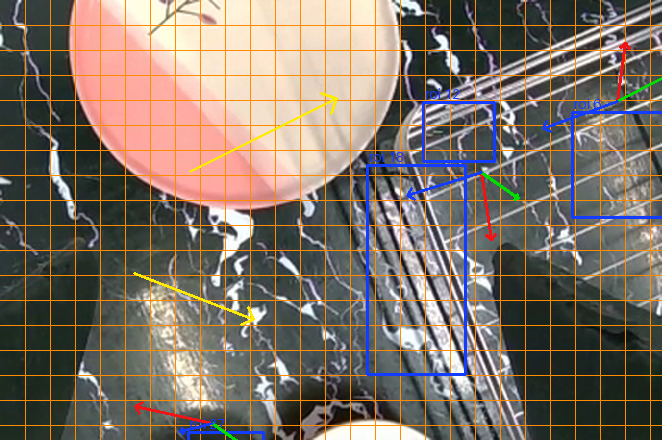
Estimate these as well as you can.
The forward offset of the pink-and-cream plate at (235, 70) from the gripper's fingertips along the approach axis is 9.8 in.
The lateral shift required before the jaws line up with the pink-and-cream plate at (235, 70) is 1.8 in left.
